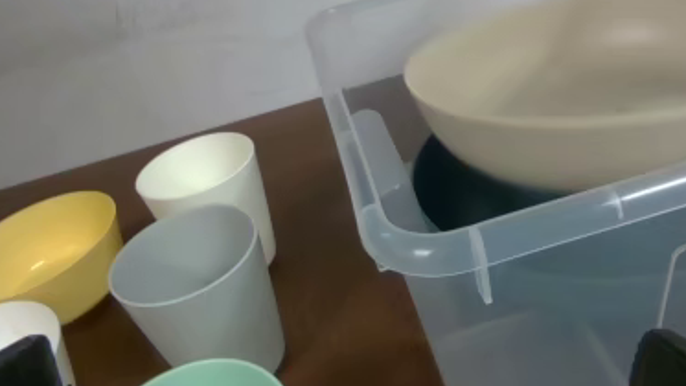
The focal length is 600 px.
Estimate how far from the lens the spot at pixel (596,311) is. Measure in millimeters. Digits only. 209
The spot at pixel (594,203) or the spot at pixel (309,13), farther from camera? spot at pixel (309,13)
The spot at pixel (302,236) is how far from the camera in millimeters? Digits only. 432
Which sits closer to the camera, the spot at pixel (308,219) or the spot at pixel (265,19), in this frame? spot at pixel (308,219)
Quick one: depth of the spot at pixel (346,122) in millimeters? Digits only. 240
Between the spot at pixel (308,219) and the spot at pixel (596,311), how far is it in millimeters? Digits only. 265
